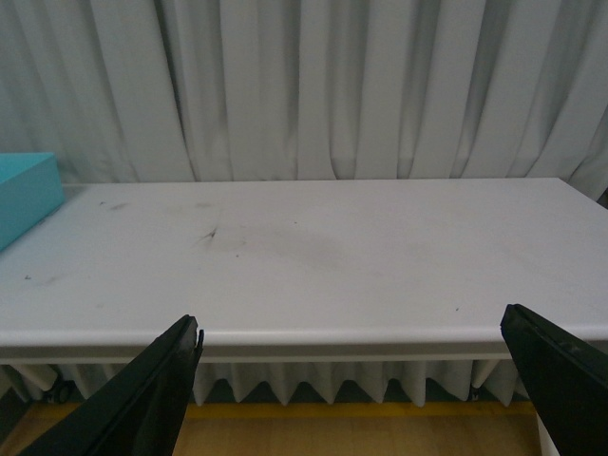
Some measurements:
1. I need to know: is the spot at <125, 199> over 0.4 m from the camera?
yes
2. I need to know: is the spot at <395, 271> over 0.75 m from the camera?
no
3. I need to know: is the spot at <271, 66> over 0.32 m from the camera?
yes
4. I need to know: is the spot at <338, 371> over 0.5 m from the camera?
yes
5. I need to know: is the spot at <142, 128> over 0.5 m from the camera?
yes
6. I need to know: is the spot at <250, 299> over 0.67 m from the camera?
no
